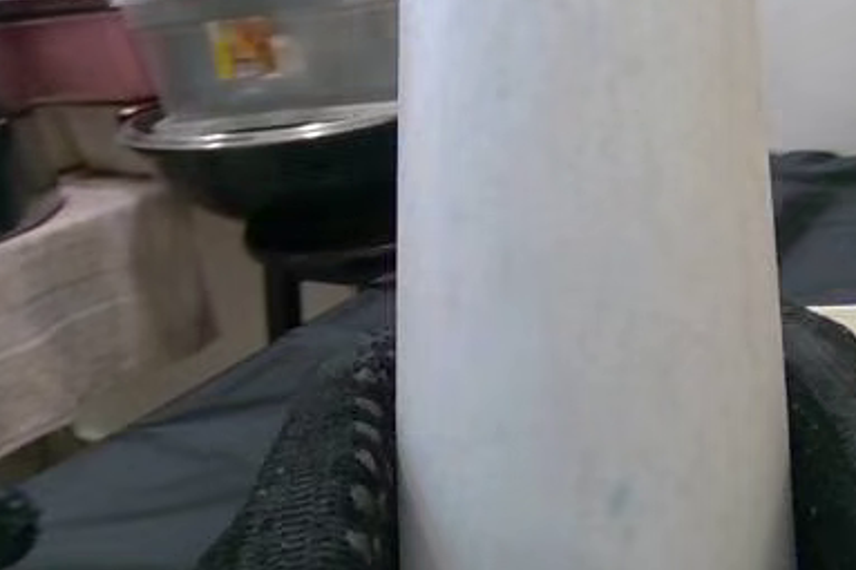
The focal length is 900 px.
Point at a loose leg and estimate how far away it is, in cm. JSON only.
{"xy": [586, 363], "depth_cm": 6.6}
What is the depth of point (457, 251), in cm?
7.0
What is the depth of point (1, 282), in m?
0.900
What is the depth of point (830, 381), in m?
0.074
